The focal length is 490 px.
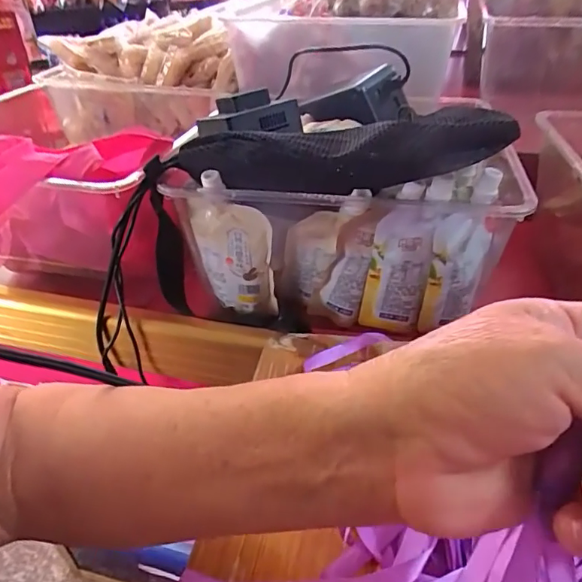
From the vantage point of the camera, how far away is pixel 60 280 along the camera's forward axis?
522 millimetres

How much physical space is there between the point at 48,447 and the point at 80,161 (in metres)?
0.284

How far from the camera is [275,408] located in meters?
0.183

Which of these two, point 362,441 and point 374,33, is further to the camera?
point 374,33

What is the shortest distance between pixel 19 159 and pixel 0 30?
207.1 cm

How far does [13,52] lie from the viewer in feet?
6.829

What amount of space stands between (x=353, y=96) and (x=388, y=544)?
1.263 feet

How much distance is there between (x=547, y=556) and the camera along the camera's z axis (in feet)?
0.550

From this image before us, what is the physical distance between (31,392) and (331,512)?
17.4 cm

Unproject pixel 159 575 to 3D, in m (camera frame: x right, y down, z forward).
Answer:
(-0.228, 0.492, 0.848)

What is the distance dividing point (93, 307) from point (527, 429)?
0.418 metres

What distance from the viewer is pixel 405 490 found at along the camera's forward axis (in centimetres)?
15.7

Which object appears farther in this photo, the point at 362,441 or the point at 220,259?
the point at 220,259

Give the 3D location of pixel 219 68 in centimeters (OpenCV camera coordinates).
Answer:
(-9.9, -31.1, 68.5)

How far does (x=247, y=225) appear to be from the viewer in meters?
0.412

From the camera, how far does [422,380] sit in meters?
0.151

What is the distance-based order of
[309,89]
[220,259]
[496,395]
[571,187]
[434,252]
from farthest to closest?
1. [309,89]
2. [571,187]
3. [220,259]
4. [434,252]
5. [496,395]

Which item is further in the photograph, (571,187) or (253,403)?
(571,187)

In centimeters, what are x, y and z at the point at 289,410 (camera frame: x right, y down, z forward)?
(-0.1, 4.3, 17.8)

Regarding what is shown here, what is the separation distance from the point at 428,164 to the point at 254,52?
39.8 cm

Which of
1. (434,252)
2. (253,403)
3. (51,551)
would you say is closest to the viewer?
(253,403)

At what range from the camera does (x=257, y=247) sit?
0.423 meters

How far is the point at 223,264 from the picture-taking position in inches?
17.31
